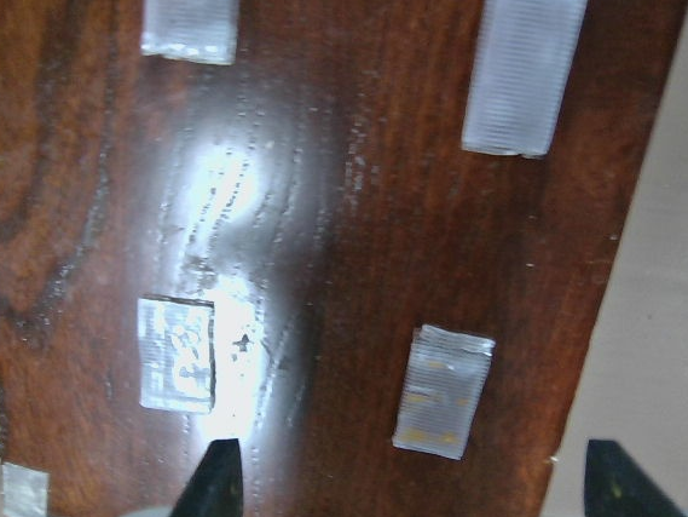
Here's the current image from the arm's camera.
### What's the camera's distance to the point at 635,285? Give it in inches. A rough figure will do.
18

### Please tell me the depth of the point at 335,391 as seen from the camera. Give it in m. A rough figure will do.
0.25

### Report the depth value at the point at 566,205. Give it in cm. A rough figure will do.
22

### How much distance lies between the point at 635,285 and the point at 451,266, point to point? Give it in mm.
288

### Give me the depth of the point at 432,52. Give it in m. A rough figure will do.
0.21

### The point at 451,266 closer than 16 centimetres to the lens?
nope

